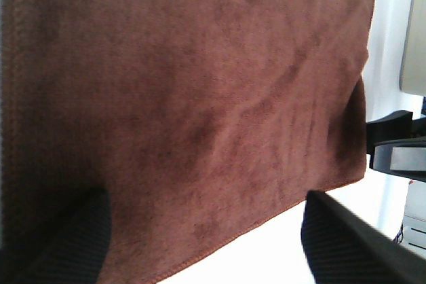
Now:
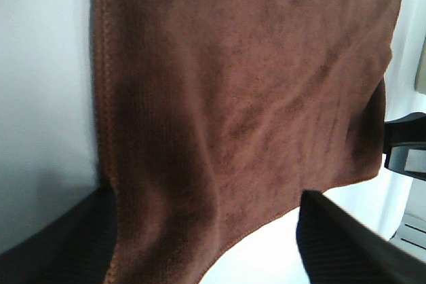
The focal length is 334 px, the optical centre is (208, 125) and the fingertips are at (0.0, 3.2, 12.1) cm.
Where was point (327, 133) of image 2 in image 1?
[304, 136]
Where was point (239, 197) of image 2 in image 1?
[207, 206]
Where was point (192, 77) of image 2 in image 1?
[135, 78]
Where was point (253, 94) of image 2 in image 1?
[213, 95]
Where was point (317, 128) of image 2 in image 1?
[292, 130]
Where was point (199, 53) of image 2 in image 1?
[143, 52]
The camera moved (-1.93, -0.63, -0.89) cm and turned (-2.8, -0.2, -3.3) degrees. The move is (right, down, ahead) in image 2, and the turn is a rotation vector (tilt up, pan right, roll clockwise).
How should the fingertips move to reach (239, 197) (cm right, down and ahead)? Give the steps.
In image 1: (207, 206)
Lens distortion: small
Without the rotation = (207, 206) rotated by (2.8, 0.2, 3.3) degrees = (204, 189)
Disparity in x = 204 − 239 = -35 px
Pixels from centre = 204 − 208 = -4 px
Depth = (focal length × move right − pixels from centre × move ahead) ÷ disparity = (334 × (-1.93) − (-4) × (-0.89)) ÷ (-35) = (-644.62 − 3.56) ÷ (-35) = -648.18 ÷ (-35) = 18.5 cm
Right of the camera = (x − centre x) × depth ÷ focal length = (239 − 208) × 18.5 ÷ 334 = 1.7 cm
Down from the camera = (y − centre y) × depth ÷ focal length = (197 − 125) × 18.5 ÷ 334 = 4.0 cm
From the fingertips = (right, down, depth) − fingertips = (1.7, 4.0, 18.5) − (0.0, 3.2, 12.1) = (1.7, 0.8, 6.4) cm
Between the fingers? no
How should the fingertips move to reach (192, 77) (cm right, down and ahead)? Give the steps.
In image 1: (135, 78)
Lens distortion: small
Without the rotation = (135, 78) rotated by (2.8, 0.2, 3.3) degrees = (139, 57)
Disparity in x = 139 − 192 = -53 px
Pixels from centre = 139 − 208 = -69 px
Depth = (focal length × move right − pixels from centre × move ahead) ÷ disparity = (334 × (-1.93) − (-69) × (-0.89)) ÷ (-53) = (-644.62 − 61.41) ÷ (-53) = -706.03 ÷ (-53) = 13.3 cm
Right of the camera = (x − centre x) × depth ÷ focal length = (192 − 208) × 13.3 ÷ 334 = -0.6 cm
Down from the camera = (y − centre y) × depth ÷ focal length = (77 − 125) × 13.3 ÷ 334 = -1.9 cm
From the fingertips = (right, down, depth) − fingertips = (-0.6, -1.9, 13.3) − (0.0, 3.2, 12.1) = (-0.6, -5.1, 1.2) cm
Between the fingers? no
